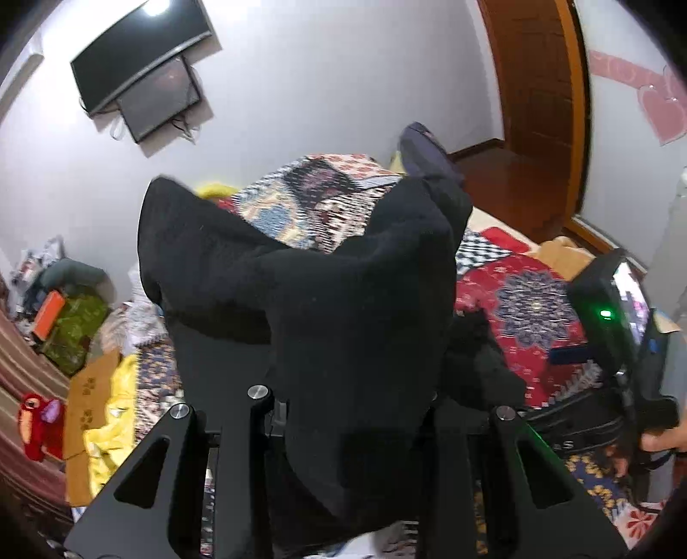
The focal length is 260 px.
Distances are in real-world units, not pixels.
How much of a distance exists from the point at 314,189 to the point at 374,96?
107.9cm

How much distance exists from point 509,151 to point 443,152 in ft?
2.700

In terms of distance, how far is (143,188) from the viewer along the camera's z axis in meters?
1.041

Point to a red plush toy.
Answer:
(39, 426)

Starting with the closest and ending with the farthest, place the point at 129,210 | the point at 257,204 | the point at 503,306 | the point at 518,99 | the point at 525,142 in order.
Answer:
the point at 503,306
the point at 257,204
the point at 129,210
the point at 518,99
the point at 525,142

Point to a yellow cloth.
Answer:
[107,430]

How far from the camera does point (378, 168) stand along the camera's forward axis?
2.169ft

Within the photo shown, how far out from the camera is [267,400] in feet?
0.251

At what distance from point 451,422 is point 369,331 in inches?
1.48

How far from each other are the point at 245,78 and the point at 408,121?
99.0cm

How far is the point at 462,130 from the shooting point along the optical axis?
156.0cm

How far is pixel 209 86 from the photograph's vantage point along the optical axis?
2.963ft

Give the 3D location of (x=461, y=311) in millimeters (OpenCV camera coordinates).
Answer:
(151, 44, 315)

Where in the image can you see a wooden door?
(537,86)

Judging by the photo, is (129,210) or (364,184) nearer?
(364,184)

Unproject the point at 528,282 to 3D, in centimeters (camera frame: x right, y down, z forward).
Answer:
(24.8, 0.7, 29.2)

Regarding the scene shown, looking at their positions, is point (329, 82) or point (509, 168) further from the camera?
point (509, 168)

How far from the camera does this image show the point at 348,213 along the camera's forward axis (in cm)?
51.2

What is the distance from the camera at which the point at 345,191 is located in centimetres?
55.1

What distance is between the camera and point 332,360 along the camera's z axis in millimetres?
75
